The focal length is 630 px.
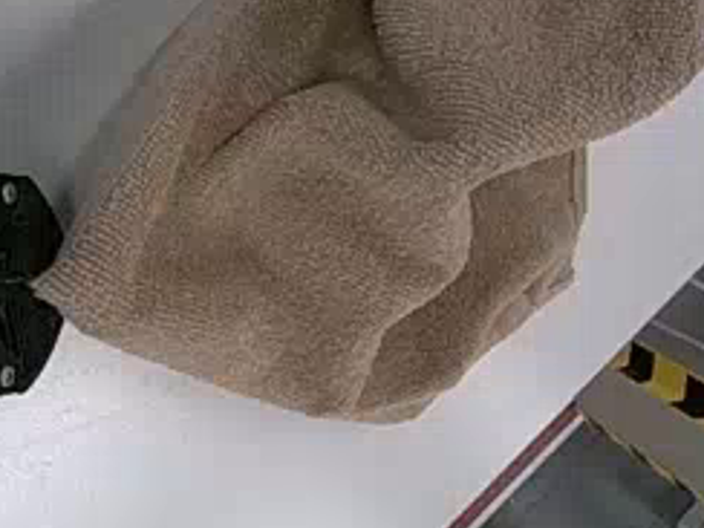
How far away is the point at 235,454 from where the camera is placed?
11.96 inches

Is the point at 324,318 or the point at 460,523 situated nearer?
the point at 324,318

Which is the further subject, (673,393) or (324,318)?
(673,393)

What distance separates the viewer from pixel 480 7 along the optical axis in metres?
0.24

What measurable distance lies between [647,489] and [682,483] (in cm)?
215.9

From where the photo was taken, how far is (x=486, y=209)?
31.5cm

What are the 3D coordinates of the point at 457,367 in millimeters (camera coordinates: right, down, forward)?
(51, 52, 319)

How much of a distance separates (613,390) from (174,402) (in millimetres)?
2447

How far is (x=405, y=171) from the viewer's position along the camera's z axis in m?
0.24

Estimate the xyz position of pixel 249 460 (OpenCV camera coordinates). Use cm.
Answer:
(-5.3, 10.0, 31.3)

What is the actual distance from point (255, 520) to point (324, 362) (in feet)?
0.44

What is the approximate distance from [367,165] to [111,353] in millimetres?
122

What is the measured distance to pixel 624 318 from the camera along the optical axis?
52.5 cm

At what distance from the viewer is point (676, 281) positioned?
55.5cm

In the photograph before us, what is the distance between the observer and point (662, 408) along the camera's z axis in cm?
224.0

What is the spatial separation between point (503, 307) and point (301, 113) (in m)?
0.15

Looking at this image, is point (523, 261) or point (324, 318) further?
point (523, 261)

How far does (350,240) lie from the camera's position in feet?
0.82

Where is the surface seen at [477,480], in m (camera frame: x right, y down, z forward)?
(0.096, 0.169, 0.497)

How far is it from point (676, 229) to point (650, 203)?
6.6cm

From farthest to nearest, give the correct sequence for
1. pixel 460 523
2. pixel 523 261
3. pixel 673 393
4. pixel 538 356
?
1. pixel 460 523
2. pixel 673 393
3. pixel 538 356
4. pixel 523 261

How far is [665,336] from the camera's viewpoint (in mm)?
2167

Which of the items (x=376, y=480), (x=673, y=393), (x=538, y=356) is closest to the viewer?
(x=376, y=480)
